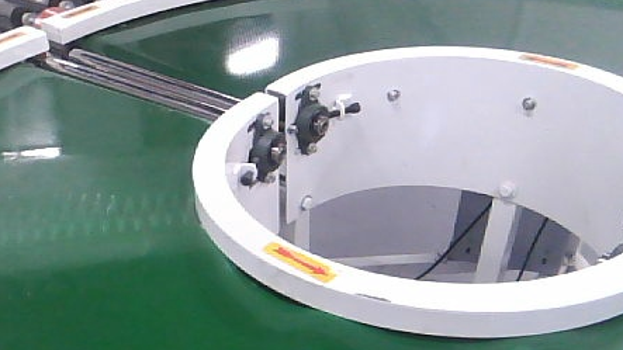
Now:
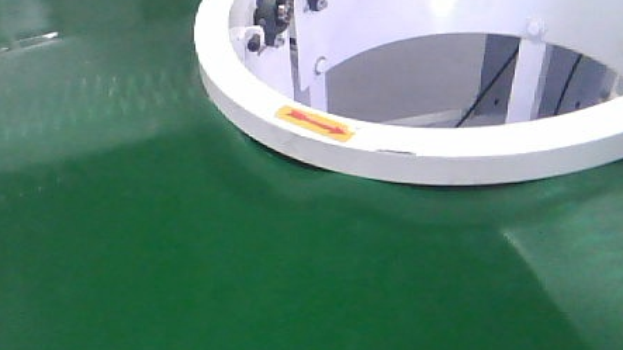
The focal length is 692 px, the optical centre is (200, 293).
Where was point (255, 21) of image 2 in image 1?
[249, 159]
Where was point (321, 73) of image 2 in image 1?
[306, 210]
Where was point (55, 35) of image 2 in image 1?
[60, 151]
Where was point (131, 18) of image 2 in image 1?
[135, 143]
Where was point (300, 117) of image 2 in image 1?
[285, 254]
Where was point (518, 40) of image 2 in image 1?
[490, 198]
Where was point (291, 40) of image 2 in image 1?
[281, 176]
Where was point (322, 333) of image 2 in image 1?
out of view
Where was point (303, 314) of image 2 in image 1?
out of view
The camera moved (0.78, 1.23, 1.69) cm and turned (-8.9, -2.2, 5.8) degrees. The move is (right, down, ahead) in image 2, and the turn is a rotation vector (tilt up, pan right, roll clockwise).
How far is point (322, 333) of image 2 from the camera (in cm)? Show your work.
Match in image 1: out of view, so can't triangulate
Depth by eye ≈ 52.9 cm
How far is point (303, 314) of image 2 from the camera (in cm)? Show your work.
Match in image 1: out of view, so can't triangulate
Depth by eye ≈ 54.4 cm
